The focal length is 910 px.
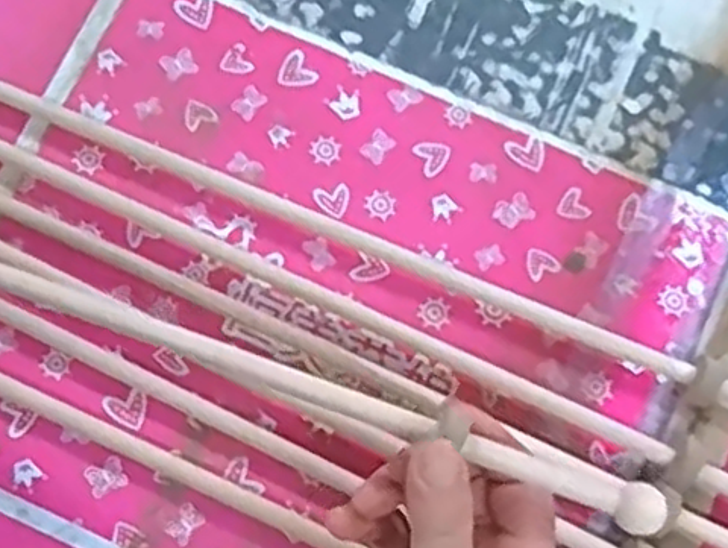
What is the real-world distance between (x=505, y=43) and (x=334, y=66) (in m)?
0.10

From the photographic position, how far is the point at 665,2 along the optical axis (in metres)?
0.56

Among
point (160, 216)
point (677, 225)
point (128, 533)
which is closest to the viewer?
point (128, 533)

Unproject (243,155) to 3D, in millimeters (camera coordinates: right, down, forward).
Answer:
(-66, -64, 490)

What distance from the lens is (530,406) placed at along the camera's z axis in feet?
1.56

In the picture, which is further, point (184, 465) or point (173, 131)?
point (173, 131)

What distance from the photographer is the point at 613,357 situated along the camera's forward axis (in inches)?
19.40

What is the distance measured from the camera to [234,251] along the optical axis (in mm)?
475

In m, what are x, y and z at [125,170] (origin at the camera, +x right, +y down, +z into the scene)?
(-0.128, -0.055, 0.477)

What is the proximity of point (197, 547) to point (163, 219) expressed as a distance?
168 millimetres

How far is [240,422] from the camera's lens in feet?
1.48

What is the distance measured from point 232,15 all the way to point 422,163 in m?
0.13

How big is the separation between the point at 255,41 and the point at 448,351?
200 mm

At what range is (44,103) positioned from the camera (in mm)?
475

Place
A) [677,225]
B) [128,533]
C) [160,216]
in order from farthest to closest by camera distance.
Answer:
[677,225], [160,216], [128,533]

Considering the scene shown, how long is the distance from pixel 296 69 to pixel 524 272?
16.5 centimetres

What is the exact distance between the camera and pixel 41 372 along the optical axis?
0.44 metres

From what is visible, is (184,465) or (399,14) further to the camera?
(399,14)

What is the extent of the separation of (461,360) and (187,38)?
23.0cm

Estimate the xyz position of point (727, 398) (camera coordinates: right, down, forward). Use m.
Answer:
(0.180, 0.063, 0.490)

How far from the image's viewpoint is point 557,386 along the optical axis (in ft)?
1.59

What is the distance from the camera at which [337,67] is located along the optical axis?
1.684 feet
